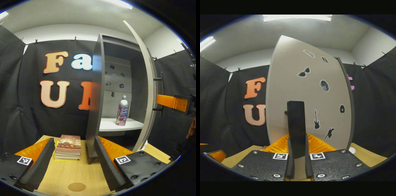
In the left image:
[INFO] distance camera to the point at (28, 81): 75.0 centimeters
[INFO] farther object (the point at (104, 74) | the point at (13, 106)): the point at (13, 106)
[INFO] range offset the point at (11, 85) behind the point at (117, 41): 14.7 centimeters
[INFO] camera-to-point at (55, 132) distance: 84.9 centimeters
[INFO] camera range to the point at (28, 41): 70.6 centimeters
